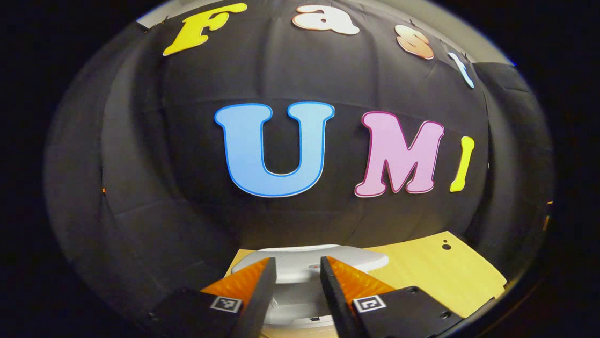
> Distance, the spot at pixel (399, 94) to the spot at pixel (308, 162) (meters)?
0.395
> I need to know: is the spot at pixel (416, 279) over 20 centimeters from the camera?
yep
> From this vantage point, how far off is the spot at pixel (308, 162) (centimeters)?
48.8
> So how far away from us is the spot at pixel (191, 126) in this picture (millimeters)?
422
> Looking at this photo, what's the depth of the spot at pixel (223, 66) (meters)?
0.374
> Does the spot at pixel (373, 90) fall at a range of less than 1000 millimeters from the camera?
yep
